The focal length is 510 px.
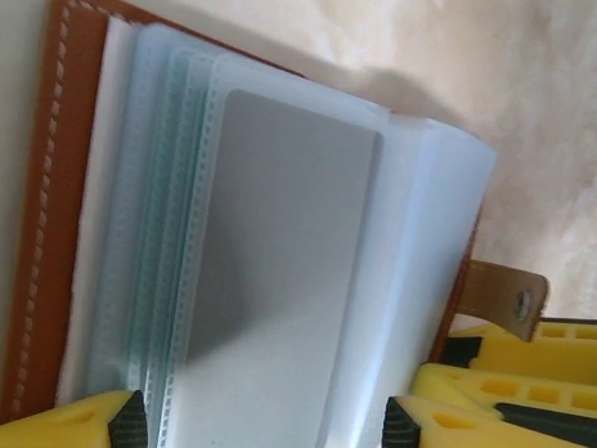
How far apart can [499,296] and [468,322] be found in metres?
0.042

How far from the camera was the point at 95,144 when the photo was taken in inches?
3.27

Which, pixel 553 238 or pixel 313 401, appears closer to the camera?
pixel 313 401

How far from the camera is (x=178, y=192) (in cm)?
9.0

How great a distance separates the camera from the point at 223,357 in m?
0.103

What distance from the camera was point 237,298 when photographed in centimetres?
10.3

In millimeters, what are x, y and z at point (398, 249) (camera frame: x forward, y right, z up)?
(130, 25, -6)

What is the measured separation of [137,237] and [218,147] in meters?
0.022

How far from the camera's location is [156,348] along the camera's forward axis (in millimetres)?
93

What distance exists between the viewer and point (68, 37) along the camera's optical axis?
7.9 centimetres

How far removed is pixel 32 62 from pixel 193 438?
0.253ft

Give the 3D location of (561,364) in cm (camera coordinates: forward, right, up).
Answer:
(18.2, 9.2, -4.9)

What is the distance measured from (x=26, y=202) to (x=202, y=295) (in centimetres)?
3.5

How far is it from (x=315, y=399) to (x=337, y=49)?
0.090 metres

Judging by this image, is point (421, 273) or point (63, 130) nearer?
point (63, 130)

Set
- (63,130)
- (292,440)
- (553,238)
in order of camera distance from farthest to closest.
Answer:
(553,238) → (292,440) → (63,130)

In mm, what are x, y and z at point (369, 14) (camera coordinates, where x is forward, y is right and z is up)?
(137, 19, 56)

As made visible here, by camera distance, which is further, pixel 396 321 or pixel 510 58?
pixel 510 58

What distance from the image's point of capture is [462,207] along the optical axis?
0.155 m

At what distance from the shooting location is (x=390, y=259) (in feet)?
0.428

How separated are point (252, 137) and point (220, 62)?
1.5 cm

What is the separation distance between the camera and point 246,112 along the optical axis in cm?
9.5

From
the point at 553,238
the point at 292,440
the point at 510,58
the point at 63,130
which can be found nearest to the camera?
the point at 63,130
